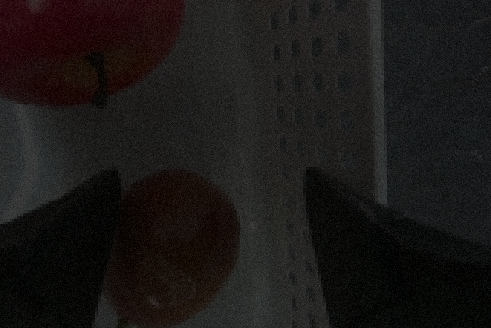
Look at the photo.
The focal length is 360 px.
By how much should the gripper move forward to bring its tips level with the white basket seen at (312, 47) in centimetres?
Approx. 4.1 cm
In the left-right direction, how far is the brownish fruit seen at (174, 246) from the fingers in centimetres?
1.2 cm left
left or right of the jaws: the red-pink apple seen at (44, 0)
Left
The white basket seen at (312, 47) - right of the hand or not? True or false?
True
